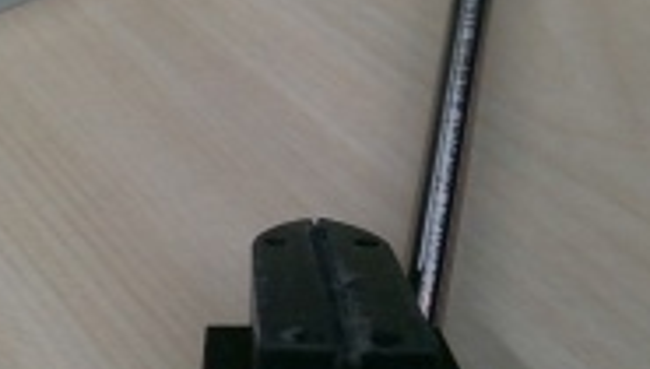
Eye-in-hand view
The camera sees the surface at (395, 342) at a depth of 75 mm.
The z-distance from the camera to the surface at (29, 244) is 126 mm.
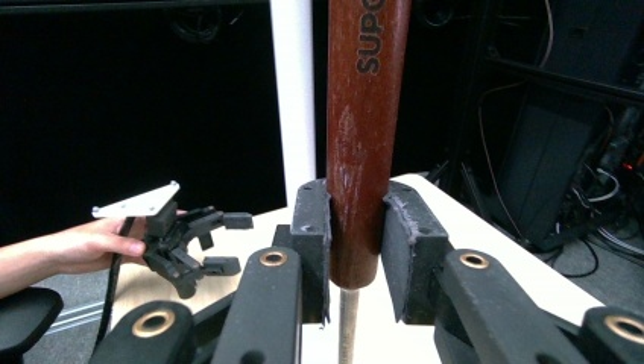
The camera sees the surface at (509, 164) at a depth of 1355 mm.
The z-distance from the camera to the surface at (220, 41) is 893 mm.
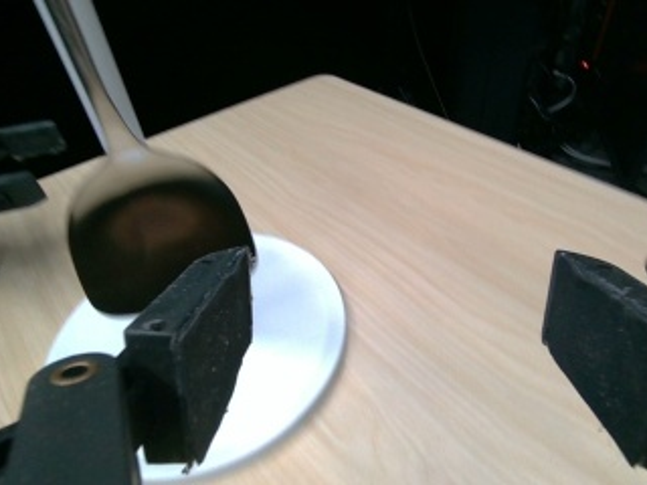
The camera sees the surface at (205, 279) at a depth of 83 mm.
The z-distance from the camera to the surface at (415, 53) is 1385 mm.
